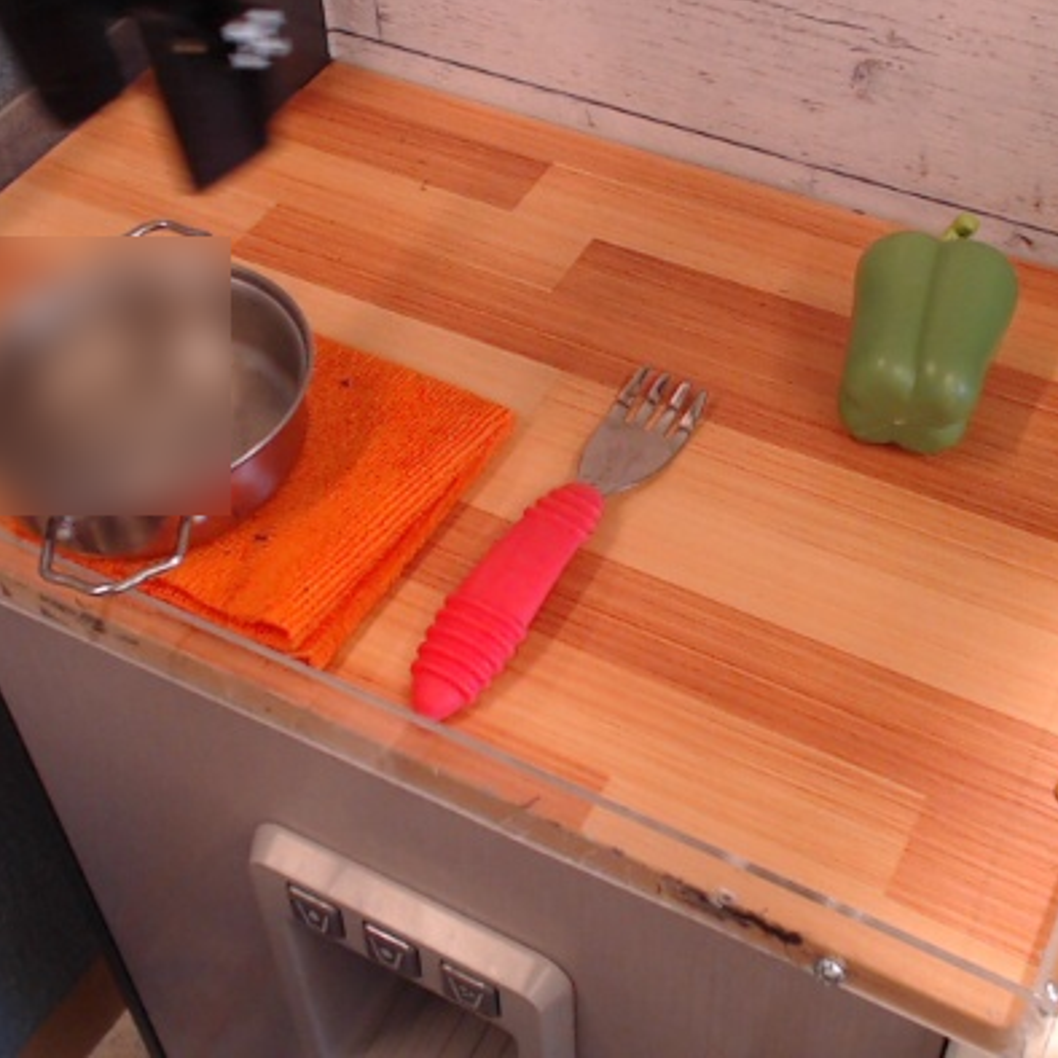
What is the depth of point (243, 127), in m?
0.391
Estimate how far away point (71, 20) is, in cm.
41.2
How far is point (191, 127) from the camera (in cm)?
37.2
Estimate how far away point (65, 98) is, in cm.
41.9
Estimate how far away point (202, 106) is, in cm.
36.7
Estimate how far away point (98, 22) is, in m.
0.419
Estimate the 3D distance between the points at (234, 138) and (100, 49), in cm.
6.0
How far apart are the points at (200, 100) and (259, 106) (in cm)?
2.7
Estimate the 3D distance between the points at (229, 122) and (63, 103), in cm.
6.0
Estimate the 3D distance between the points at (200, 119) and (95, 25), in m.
0.069
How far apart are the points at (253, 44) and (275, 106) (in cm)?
3.0
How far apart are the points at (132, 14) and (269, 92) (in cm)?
3.5
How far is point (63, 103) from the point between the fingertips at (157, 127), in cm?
2.8
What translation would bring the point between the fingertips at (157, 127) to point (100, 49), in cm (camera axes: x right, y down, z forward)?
-1.7, -2.2, 1.0
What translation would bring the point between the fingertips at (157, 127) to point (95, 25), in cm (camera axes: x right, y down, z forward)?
-1.7, -2.7, 0.6
